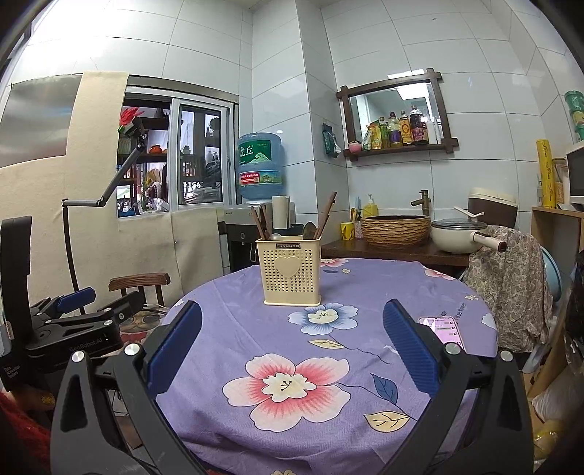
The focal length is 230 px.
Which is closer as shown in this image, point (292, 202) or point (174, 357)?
point (174, 357)

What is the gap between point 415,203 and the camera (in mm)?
1104

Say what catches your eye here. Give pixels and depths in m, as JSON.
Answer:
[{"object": "cream utensil holder", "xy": [291, 271], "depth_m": 0.489}]

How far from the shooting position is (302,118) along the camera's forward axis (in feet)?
3.92

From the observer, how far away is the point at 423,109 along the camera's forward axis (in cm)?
106.0

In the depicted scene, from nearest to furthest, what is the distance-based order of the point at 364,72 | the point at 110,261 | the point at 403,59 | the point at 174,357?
the point at 174,357 < the point at 110,261 < the point at 403,59 < the point at 364,72

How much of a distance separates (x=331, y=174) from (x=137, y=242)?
116.0cm

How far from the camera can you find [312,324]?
41.3cm

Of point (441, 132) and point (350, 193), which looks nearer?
point (441, 132)

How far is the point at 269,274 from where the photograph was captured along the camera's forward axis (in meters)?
0.50

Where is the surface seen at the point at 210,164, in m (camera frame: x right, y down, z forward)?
(-0.522, -0.459, 1.337)

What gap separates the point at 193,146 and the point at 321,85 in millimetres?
922

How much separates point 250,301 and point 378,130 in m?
1.24

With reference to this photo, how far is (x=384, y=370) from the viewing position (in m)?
0.25

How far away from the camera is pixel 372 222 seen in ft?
3.33

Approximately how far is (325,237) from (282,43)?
1417 millimetres

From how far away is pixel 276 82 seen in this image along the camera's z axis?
1.27m

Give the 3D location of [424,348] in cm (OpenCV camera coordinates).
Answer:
(5.2, 4.4, 6.9)
